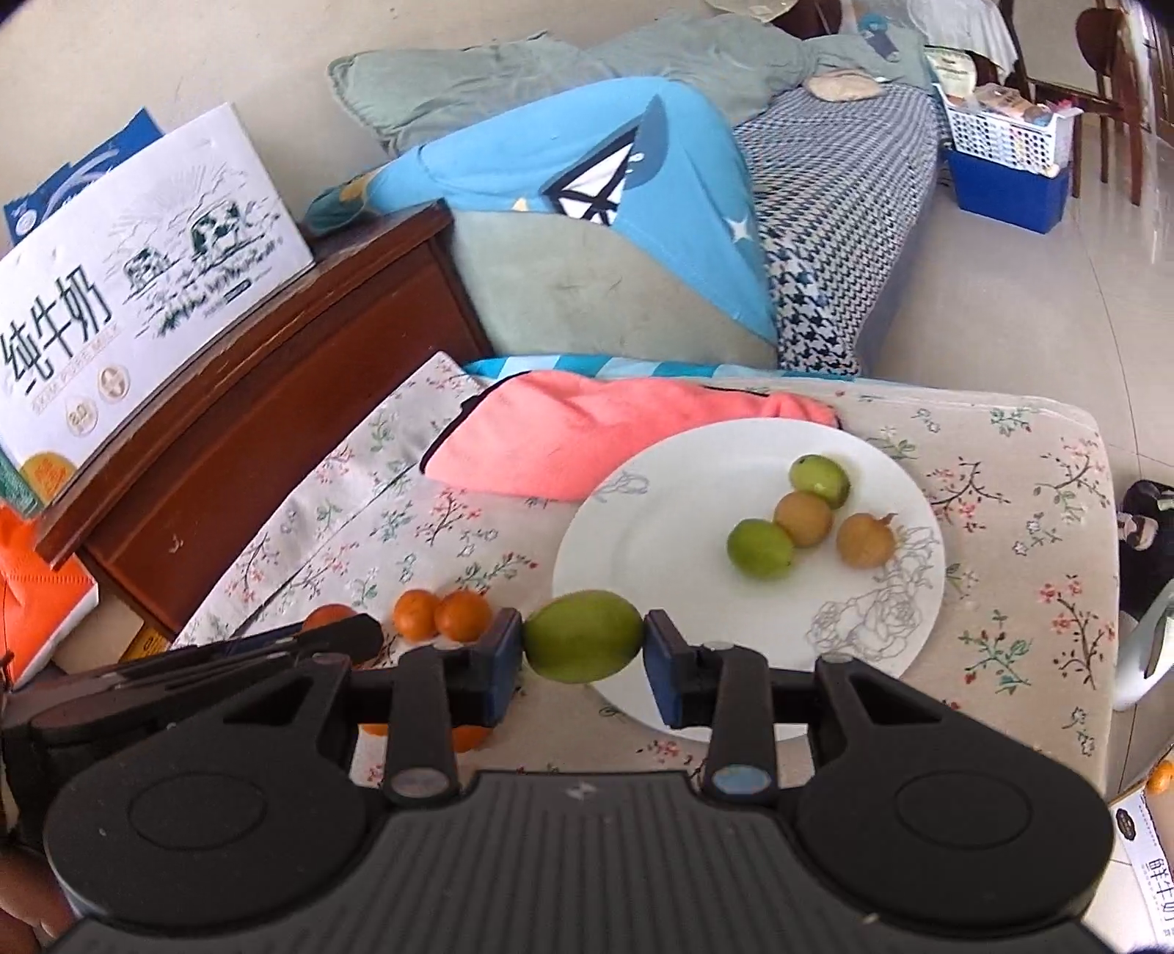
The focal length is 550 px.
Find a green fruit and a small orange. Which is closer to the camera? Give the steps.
Green fruit: pixel (588, 634), depth ≈ 13.0 cm
Small orange: pixel (462, 614), depth ≈ 29.0 cm
Depths: 13.0 < 29.0
Closer: green fruit
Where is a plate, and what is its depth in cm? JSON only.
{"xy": [646, 538], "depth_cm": 30.7}
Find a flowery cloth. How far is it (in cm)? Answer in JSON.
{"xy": [1021, 650], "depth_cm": 18.6}
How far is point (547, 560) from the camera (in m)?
0.332
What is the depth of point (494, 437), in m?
0.401
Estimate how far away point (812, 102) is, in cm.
108.3
